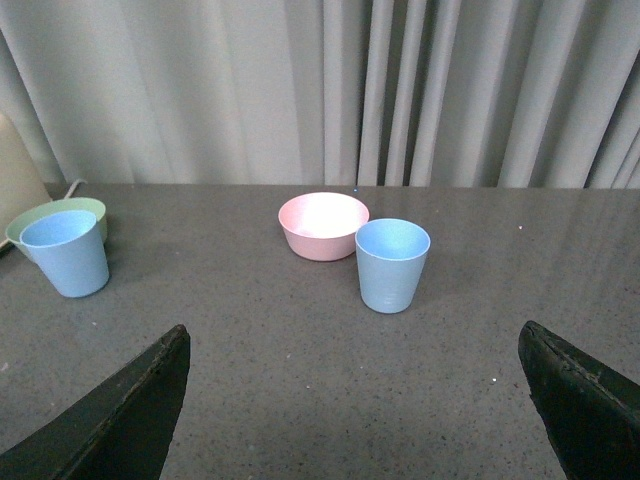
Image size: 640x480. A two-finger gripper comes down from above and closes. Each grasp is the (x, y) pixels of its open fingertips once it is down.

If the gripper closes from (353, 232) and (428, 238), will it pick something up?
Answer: No

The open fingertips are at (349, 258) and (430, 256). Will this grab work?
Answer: Yes

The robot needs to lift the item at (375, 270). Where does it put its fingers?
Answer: [[348, 256], [432, 264]]

